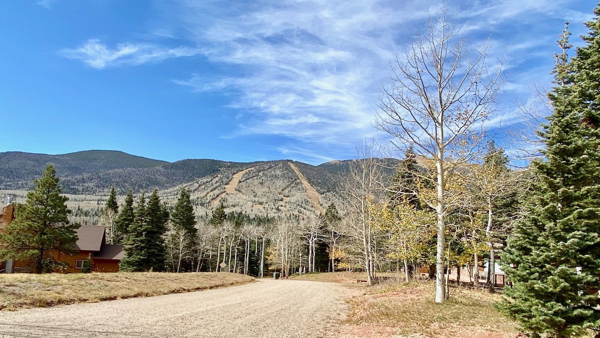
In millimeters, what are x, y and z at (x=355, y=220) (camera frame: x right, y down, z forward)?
(5051, 4620, 32219)

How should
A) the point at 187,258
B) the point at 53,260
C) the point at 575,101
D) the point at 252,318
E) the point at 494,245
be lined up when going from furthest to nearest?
the point at 187,258
the point at 53,260
the point at 494,245
the point at 252,318
the point at 575,101

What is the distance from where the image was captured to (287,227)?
69750 mm

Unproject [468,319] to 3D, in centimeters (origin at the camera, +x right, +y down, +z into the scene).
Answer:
(509, 454, 1076)

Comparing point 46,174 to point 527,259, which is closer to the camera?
point 527,259

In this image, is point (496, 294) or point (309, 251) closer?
point (496, 294)

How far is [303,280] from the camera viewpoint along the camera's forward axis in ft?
145

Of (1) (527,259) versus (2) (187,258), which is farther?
(2) (187,258)

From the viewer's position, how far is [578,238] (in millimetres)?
7574

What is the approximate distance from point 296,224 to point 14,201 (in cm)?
5136

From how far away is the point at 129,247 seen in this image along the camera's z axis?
42.6 meters

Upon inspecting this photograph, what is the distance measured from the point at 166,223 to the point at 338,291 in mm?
39088

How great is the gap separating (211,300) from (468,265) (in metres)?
21.1

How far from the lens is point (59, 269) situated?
105ft

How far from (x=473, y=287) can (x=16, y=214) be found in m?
33.7

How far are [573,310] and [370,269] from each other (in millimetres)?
23539

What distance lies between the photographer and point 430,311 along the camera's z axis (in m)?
12.1

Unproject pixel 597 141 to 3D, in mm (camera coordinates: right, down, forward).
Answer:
(7470, -677, 8922)

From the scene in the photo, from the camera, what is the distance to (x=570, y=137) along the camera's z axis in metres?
8.21

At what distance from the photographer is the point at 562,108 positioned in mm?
8602

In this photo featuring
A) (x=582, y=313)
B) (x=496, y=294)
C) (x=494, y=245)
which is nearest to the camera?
(x=582, y=313)

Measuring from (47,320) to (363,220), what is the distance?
2232cm

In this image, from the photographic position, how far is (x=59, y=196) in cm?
2878
